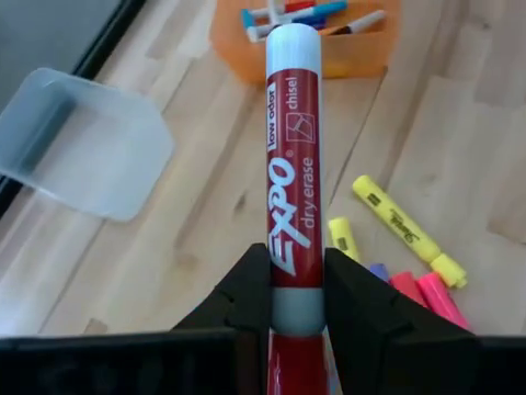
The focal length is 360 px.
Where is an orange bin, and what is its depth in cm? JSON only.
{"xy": [353, 53], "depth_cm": 35.3}
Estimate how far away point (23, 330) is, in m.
0.36
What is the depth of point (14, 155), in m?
0.42
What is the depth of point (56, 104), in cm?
45.1
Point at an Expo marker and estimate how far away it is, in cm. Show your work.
Location: (295, 165)
Opposite edges: (268, 209), (320, 209)
Span in pixels = 320 - 268 = 52 px
Real span ~ 1.5 cm
Distance from the camera = focal length * real span / span in pixels = 360 * 1.5 / 52 = 10.4 cm
